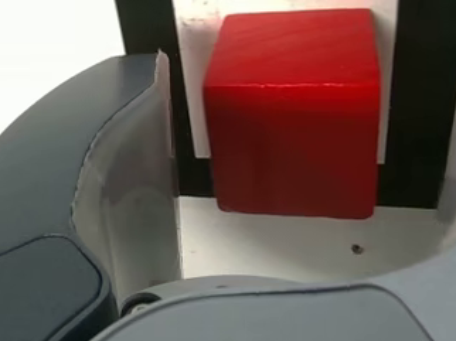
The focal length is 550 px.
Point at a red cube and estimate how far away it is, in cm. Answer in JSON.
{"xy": [293, 75], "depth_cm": 12.5}
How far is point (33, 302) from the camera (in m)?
0.069
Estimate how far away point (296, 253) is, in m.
0.207
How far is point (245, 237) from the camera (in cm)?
20.9
